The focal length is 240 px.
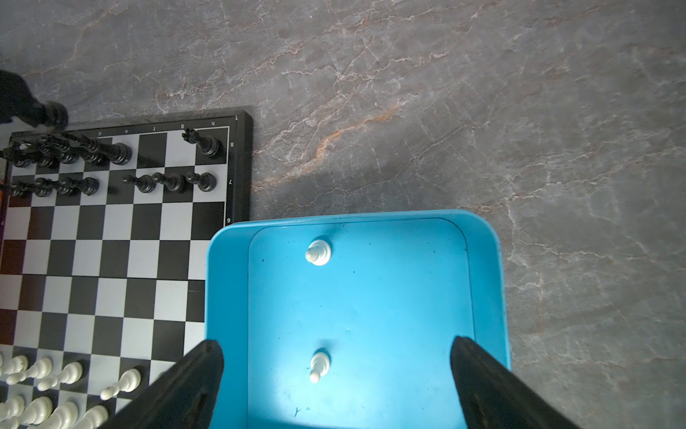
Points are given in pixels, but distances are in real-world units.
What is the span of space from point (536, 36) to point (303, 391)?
1.086 ft

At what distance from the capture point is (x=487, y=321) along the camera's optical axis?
6.10 inches

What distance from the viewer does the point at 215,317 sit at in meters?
0.17

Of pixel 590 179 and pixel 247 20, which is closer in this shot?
pixel 590 179

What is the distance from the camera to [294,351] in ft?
0.66

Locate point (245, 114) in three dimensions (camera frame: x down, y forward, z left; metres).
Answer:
(-0.084, 0.219, 0.082)

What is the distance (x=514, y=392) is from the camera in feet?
0.21

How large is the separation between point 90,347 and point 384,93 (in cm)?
34.1

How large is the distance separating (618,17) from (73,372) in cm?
52.8

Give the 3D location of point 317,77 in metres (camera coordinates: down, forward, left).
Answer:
(-0.119, 0.225, 0.016)

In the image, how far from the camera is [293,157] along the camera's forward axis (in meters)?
0.22

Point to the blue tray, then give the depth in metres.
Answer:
[371,297], 0.195 metres

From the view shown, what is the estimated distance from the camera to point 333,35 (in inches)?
8.90

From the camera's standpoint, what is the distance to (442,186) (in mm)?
196

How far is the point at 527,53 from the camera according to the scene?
7.67 inches

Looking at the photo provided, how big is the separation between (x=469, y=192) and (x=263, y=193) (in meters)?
0.18

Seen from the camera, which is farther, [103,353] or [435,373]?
[103,353]

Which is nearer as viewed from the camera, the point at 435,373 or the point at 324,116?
the point at 435,373
